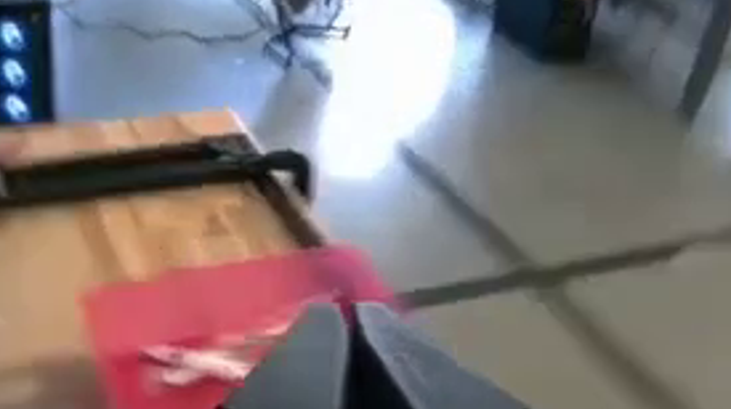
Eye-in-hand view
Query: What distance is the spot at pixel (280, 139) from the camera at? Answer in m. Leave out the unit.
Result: 2.874
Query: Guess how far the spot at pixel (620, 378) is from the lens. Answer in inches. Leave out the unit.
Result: 82.2
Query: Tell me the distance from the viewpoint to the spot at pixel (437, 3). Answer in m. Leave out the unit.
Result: 4.197
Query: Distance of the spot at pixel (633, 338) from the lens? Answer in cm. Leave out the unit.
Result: 222.3
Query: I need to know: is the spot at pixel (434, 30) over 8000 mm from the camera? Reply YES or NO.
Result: NO
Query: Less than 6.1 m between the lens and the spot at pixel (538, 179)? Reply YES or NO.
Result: YES
